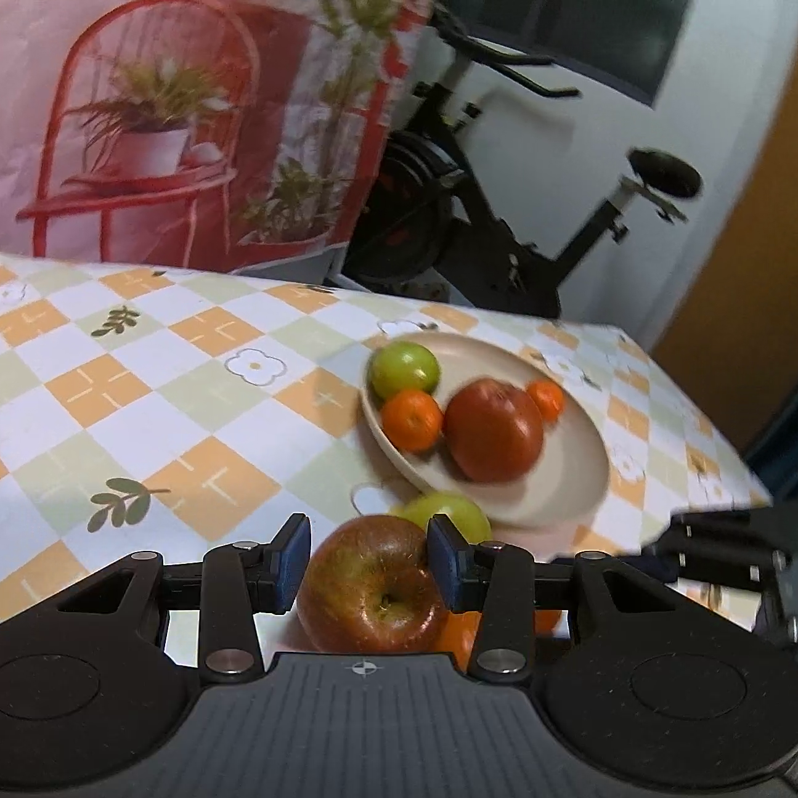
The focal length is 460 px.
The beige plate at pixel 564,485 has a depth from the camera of 31 cm.
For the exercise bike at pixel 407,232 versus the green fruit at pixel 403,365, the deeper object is the exercise bike.
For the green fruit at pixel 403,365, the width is 5 cm.
